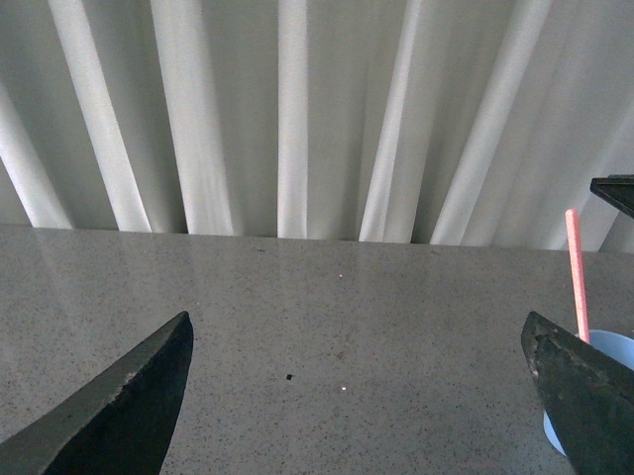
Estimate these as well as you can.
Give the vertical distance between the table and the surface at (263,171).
107 millimeters
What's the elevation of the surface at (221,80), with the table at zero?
247 millimeters
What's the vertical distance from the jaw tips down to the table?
273 millimeters
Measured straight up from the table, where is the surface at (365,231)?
20 millimeters
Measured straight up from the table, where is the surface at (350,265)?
0 millimeters
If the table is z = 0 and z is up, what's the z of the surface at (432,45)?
300 millimeters
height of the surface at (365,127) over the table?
182 millimeters
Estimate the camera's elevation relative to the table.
345 millimeters
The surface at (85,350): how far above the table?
0 millimeters
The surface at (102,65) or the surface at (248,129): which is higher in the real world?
the surface at (102,65)
